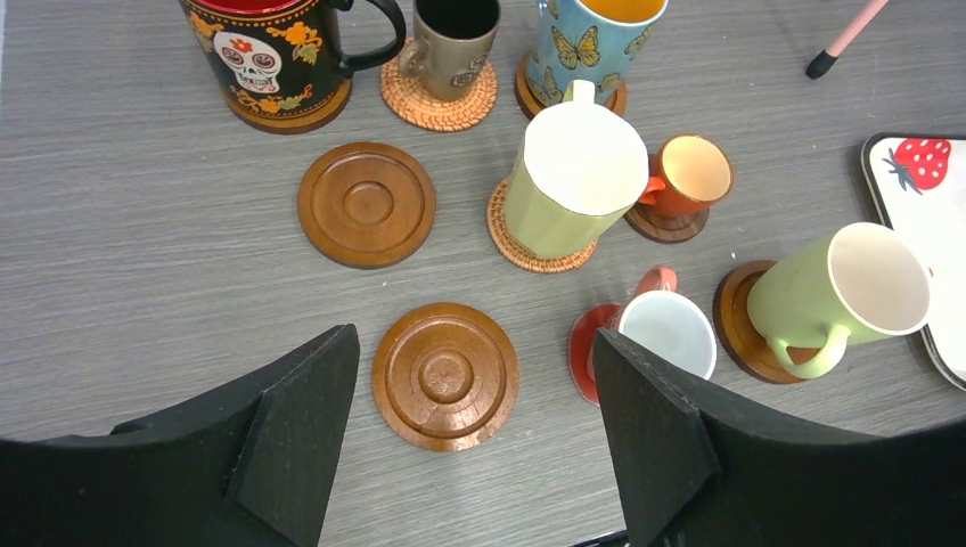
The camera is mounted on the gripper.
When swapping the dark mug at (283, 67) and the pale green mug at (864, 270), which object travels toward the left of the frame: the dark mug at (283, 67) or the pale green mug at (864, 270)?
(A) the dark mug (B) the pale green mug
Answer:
(B) the pale green mug
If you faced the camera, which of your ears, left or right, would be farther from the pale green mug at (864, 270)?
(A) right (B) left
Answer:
(A) right
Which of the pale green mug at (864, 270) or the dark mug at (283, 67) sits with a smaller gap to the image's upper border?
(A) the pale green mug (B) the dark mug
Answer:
(B) the dark mug
